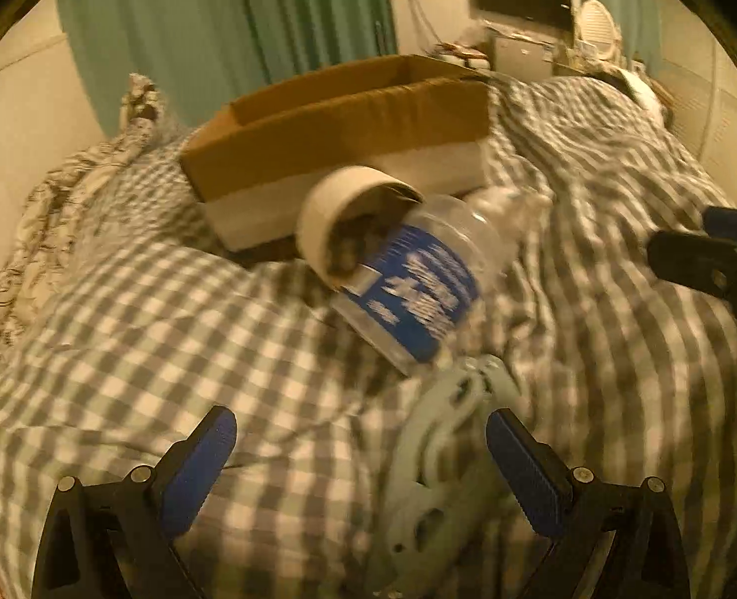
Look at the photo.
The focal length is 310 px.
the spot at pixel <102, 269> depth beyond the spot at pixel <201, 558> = 0.083 metres
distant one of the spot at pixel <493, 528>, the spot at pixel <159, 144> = the spot at pixel <159, 144>
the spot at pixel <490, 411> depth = 0.128 metres
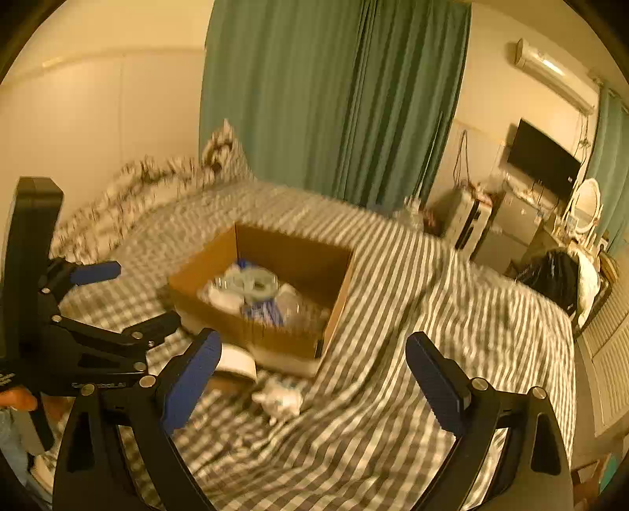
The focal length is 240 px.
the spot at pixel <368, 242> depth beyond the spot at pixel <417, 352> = 0.462 metres
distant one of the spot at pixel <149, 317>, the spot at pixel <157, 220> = the spot at pixel <157, 220>
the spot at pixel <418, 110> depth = 1.687 metres
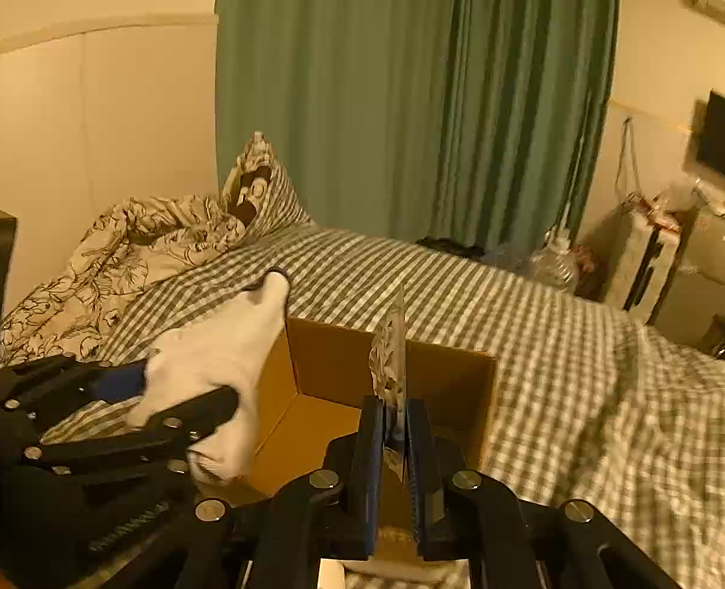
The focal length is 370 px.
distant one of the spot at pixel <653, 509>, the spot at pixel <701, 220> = the spot at pixel <701, 220>
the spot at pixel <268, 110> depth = 0.943 metres
